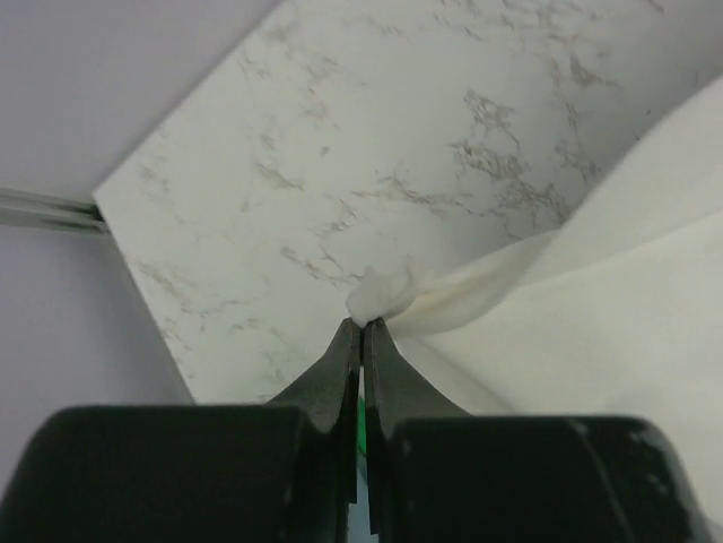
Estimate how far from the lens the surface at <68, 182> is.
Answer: 54.0 centimetres.
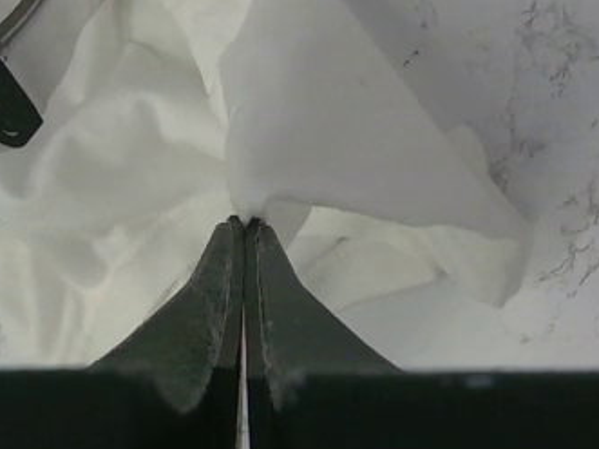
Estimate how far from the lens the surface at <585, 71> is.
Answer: 29.4 centimetres.
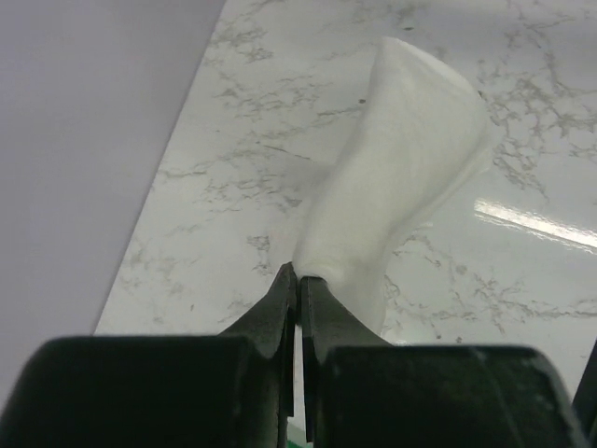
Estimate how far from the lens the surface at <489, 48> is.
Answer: 51.4 centimetres.
